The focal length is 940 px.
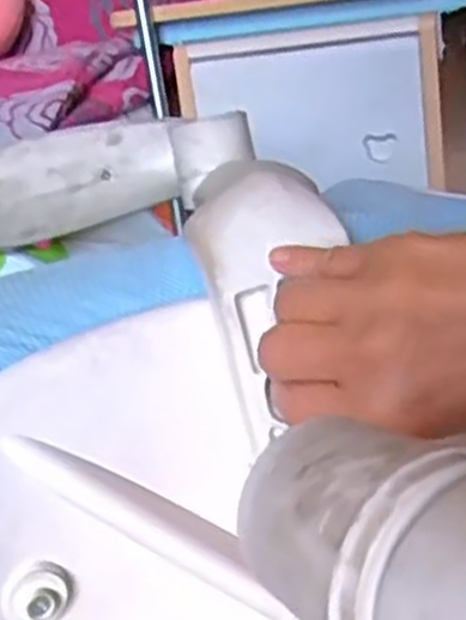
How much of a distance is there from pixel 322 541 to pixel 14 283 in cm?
27.5

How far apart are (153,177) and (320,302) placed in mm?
287

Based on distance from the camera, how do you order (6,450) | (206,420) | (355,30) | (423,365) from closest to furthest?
(423,365)
(6,450)
(206,420)
(355,30)

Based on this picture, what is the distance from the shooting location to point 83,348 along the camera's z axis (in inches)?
14.66

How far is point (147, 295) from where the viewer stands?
15.37 inches

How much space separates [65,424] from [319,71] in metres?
0.773

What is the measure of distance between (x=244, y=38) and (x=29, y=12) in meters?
0.688

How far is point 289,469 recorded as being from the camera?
0.151 m

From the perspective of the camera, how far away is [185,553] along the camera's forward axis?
37.4cm

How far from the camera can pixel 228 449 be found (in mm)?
399

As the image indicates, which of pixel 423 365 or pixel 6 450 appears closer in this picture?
pixel 423 365

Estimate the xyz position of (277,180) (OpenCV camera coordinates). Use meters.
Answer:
(0.018, -0.053, 0.387)

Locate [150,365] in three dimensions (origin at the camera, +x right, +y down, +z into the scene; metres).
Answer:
(-0.034, 0.023, 0.384)

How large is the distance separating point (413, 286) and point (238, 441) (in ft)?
0.427

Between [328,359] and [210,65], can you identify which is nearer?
[328,359]

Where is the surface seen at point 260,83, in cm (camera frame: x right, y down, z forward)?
(3.2, -26.3, 108.9)

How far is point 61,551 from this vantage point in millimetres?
372

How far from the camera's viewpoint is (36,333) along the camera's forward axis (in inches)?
14.73

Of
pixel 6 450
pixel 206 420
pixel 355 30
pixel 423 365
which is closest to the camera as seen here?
pixel 423 365

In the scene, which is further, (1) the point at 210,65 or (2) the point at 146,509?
(1) the point at 210,65

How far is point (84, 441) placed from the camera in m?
0.374

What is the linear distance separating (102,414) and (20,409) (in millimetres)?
33

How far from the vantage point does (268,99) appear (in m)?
1.098
